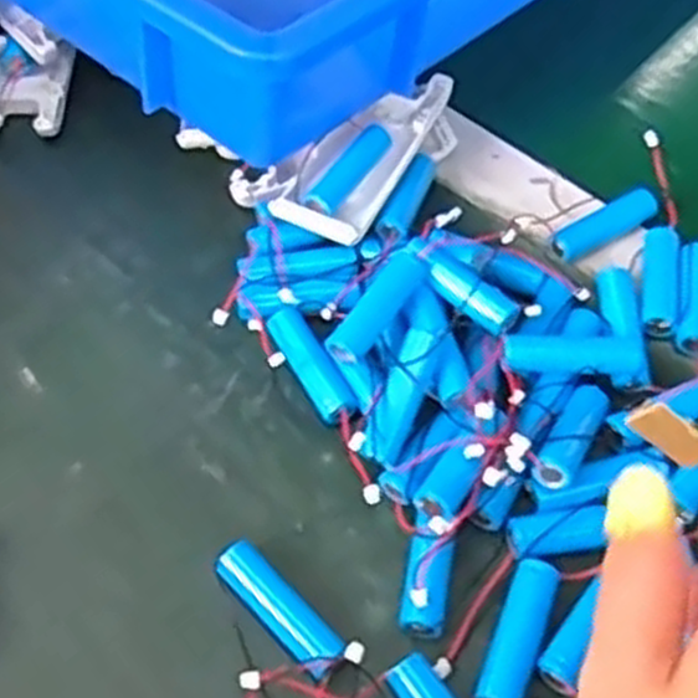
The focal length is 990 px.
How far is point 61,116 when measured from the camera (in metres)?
0.461

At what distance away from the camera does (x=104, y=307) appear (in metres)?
0.407

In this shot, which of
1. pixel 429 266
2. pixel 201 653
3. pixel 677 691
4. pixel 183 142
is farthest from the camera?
pixel 183 142

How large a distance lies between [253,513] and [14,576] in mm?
86

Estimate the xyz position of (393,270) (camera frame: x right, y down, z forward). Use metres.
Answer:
(0.017, -0.031, 0.385)

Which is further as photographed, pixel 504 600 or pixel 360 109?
pixel 360 109

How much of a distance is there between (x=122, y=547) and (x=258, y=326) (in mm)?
104

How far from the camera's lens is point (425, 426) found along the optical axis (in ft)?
1.230

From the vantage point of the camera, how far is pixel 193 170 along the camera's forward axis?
0.449 meters

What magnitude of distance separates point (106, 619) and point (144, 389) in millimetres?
89

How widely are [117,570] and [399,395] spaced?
117 mm

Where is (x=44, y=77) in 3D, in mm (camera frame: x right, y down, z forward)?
(-152, -135, 472)

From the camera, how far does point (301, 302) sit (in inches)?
15.83

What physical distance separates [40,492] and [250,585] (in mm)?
85

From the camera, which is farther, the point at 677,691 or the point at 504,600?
the point at 504,600

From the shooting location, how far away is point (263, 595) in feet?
1.126

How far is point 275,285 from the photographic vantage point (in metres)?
0.403

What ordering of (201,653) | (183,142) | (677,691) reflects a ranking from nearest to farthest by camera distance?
1. (677,691)
2. (201,653)
3. (183,142)

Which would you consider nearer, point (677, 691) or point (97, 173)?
point (677, 691)

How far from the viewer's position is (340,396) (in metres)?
0.378

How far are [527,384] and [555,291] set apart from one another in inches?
1.87

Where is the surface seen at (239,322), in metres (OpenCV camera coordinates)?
(-0.045, -0.011, 0.403)

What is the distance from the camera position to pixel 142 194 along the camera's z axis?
0.445 meters
